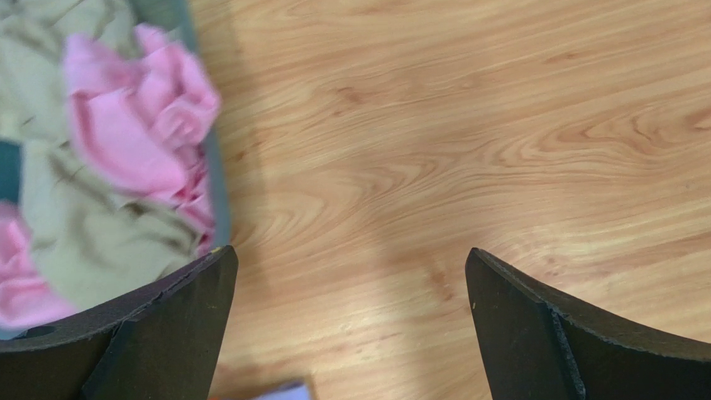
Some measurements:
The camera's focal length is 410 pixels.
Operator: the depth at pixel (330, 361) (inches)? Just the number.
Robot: 13.8
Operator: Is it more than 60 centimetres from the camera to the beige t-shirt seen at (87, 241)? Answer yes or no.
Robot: no
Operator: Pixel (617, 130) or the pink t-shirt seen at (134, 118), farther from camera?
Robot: pixel (617, 130)
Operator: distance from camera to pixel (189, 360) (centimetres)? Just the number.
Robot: 10.4
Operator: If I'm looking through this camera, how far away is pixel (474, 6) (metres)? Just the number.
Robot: 0.362
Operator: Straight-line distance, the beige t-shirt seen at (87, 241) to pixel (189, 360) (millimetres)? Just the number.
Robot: 254
